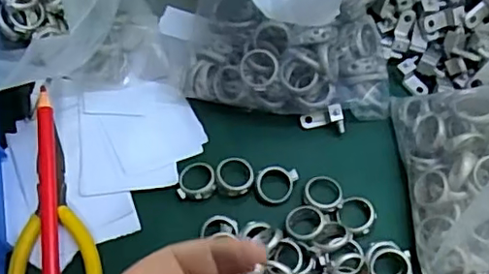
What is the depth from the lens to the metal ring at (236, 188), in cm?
32.4
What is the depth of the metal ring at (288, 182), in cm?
32.4
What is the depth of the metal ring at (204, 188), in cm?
32.3
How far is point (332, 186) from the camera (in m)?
0.317
